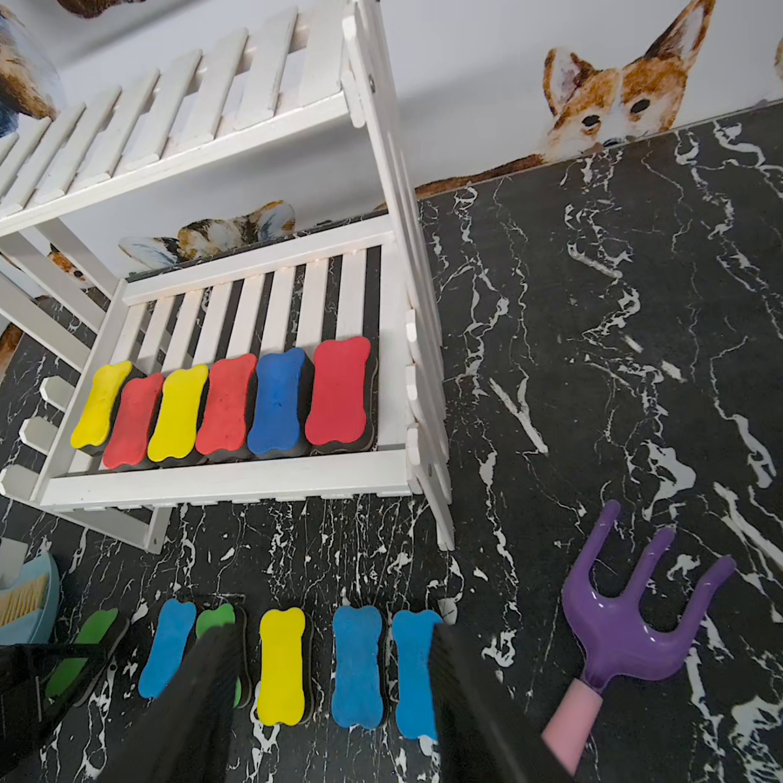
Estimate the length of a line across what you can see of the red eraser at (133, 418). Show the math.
Real size ~ 6.5 cm
Edges: (123, 466), (143, 378)
Apparent size = sqrt((143 - 123)**2 + (466 - 378)**2) = 90 px
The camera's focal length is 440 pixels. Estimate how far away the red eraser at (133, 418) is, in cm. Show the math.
Distance from the camera = focal length * real size / apparent size = 440 * 6.5 / 90 = 31.8 cm
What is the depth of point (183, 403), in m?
0.31
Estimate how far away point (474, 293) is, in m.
0.46
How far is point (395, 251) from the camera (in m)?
0.34
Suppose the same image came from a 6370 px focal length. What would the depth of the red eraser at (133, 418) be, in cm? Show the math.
Distance from the camera = focal length * real size / apparent size = 6370 * 6.5 / 90 = 460.1 cm
